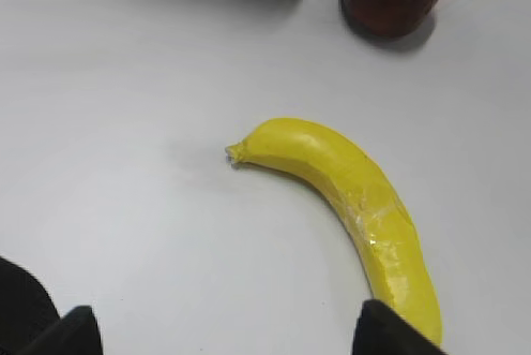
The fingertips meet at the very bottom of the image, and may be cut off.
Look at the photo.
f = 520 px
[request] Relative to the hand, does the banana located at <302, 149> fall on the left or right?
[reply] Right.
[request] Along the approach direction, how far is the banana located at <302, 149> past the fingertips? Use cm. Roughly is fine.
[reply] 20 cm.
